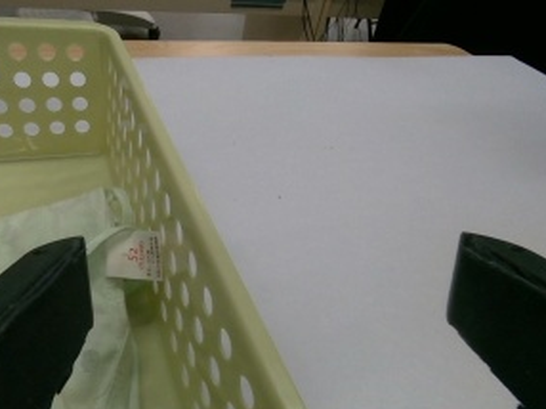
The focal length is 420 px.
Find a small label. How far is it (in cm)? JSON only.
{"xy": [134, 251], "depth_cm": 17.6}
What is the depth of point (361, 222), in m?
0.274
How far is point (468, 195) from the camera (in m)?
0.318
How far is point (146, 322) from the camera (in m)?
0.194
